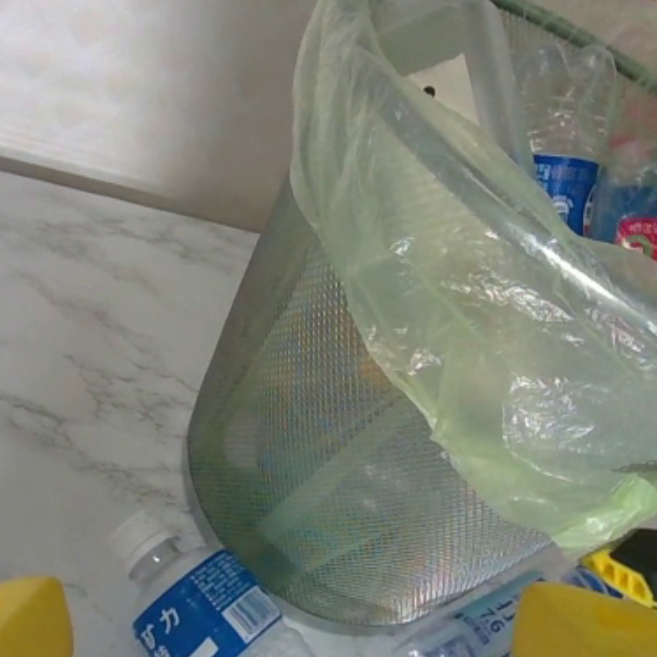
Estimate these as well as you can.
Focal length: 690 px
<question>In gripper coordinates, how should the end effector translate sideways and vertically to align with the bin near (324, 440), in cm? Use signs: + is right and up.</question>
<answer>[1.3, -9.9]</answer>
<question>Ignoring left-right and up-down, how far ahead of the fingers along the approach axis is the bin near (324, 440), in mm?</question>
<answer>199</answer>
